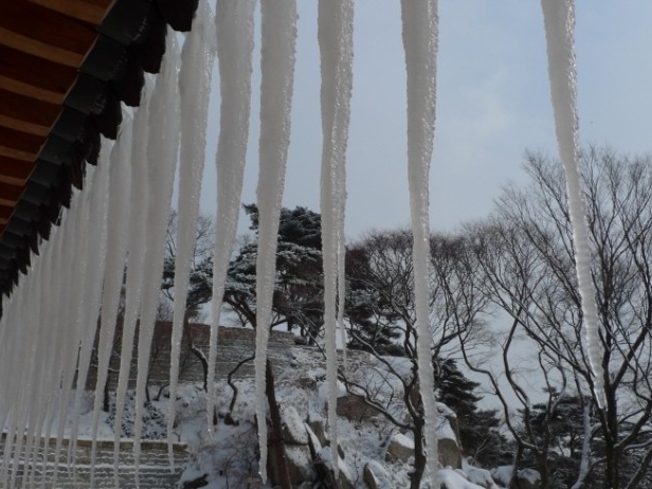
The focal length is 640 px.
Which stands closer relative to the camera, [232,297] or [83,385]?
[83,385]

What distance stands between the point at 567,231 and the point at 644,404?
3013 millimetres

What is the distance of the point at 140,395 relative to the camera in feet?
5.72

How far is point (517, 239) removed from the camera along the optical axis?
11.3 meters

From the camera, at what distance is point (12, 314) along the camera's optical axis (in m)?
4.13

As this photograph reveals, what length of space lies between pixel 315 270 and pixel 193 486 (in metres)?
7.04

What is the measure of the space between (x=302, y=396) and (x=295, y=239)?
579 cm

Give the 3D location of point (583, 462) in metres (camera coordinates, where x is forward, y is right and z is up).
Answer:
(10.26, 4.22, -3.56)

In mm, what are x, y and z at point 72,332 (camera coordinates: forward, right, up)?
(2554, -994, -347)

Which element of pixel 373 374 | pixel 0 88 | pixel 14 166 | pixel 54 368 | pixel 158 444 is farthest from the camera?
pixel 373 374

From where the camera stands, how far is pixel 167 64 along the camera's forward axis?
176 cm

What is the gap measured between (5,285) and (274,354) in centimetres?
1833

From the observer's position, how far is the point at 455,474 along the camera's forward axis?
1234 centimetres

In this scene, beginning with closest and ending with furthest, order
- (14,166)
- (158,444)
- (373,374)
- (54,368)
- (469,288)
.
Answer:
(14,166), (54,368), (469,288), (158,444), (373,374)

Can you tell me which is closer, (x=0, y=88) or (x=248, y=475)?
(x=0, y=88)

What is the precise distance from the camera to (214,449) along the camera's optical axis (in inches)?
591

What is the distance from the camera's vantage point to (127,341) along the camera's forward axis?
5.90 feet

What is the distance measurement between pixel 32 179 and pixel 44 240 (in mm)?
634

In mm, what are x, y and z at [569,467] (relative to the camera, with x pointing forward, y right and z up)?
(16643, 6471, -5911)

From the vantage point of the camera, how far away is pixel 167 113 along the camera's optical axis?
178 cm

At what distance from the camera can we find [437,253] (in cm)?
1363

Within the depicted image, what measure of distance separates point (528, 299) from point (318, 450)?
585 cm

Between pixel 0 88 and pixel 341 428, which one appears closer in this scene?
pixel 0 88
